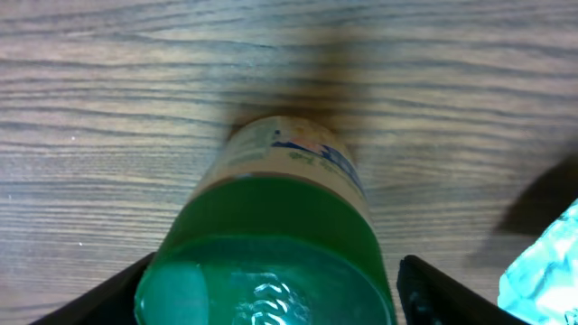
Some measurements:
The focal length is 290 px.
The gap from the gripper tips to the teal packet @ column 551, row 266 is around 119 millimetres.
Lining up the fingers on the green lid @ column 271, row 244 means moving them 3 millimetres to the left and 26 millimetres up.
Seen from the camera, the green lid @ column 271, row 244 lies at a depth of 66 millimetres.
